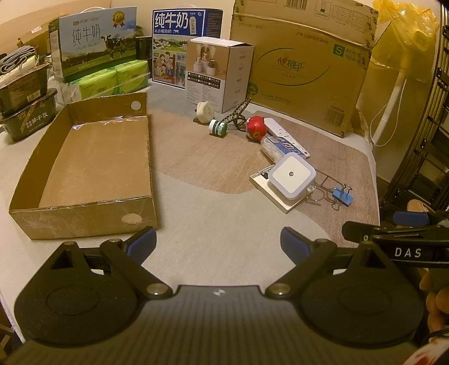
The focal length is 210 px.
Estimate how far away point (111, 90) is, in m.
0.52
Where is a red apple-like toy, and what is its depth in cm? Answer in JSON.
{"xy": [256, 127], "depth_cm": 42.6}
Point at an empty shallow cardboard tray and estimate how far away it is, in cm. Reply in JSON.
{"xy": [84, 216], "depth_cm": 20.8}
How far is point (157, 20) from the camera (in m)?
0.53
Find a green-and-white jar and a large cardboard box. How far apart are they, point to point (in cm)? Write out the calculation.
Green-and-white jar: at (218, 127), depth ≈ 43.2 cm
Large cardboard box: at (300, 61), depth ≈ 46.5 cm
Difference in the image plane ≈ 29.8 cm
Depth difference = 46.5 - 43.2 = 3.3 cm
Distance = √(difference in the image plane² + depth difference²) = √(29.8² + 3.3²) = 30.0 cm
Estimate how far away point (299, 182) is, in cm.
30.9
